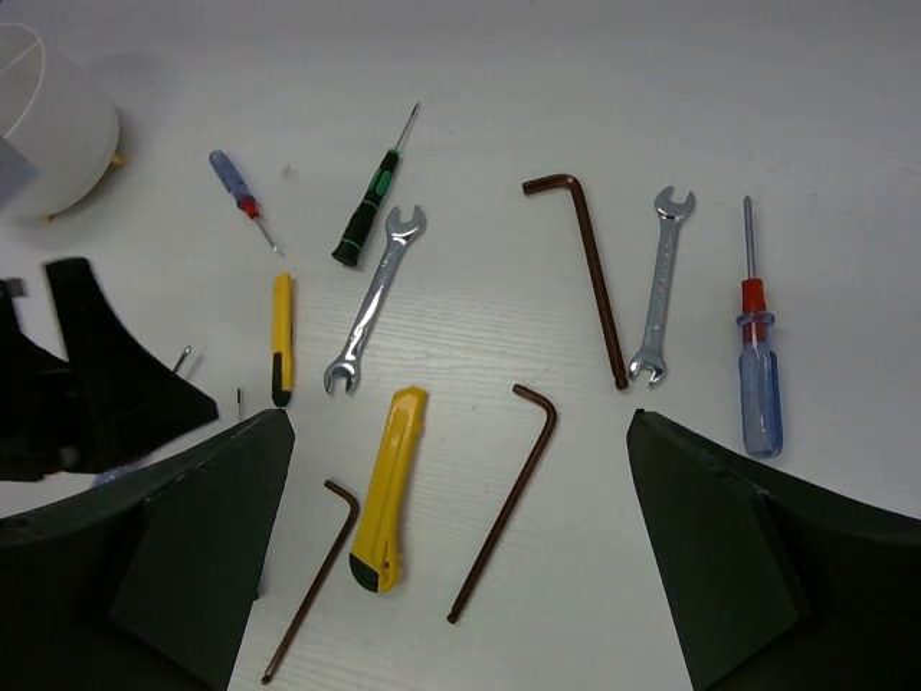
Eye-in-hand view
Query: right or left: gripper position relative to the long hex key at 520,389 in the photo? Return JSON.
Result: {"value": "left"}
Query: is the blue screwdriver at 763,425 too far away for the fingertips if they can only reach 10 cm? Return JSON.
Result: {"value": true}
Query: Should the robot shift its gripper right or left to close the space between the gripper and the small hex key at 331,485? Return JSON.
Result: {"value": "left"}
Query: In the direction the gripper is pointing, would moving 24 cm leave the fingertips short of the long hex key at 520,389? Return JSON.
Result: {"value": false}
